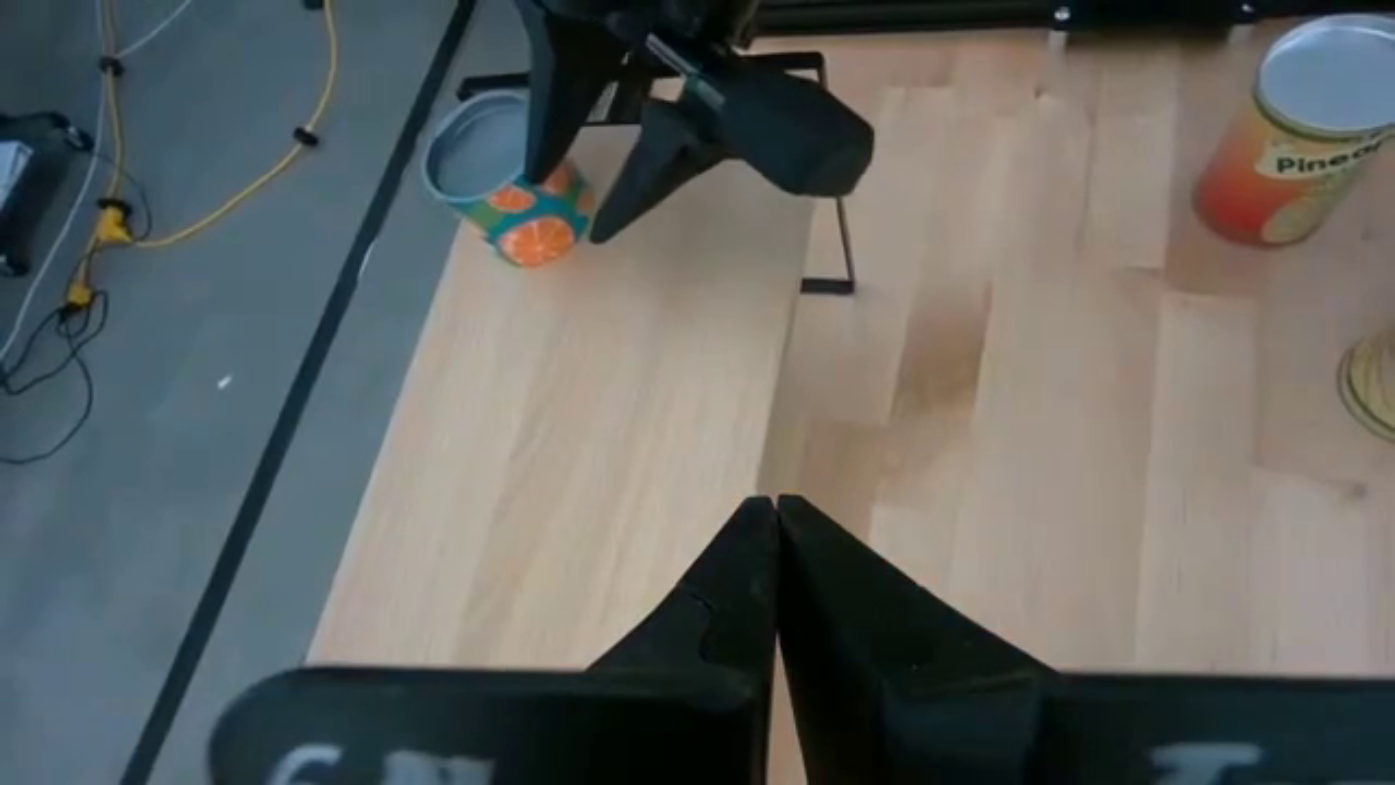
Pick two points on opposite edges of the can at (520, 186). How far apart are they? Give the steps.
Real size ≈ 8.6 cm
Edge pixels: (449, 115), (575, 241)
Apparent size = sqrt((575 - 449)^2 + (241 - 115)^2) = 178 px
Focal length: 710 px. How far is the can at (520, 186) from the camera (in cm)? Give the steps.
Depth = focal length * real size / apparent size = 710 * 8.6 / 178 = 34.3 cm
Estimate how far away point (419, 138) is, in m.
2.00
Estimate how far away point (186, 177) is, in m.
2.28
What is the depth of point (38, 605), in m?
1.78
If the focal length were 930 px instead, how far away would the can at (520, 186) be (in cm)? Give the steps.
Depth = focal length * real size / apparent size = 930 * 8.6 / 178 = 44.9 cm
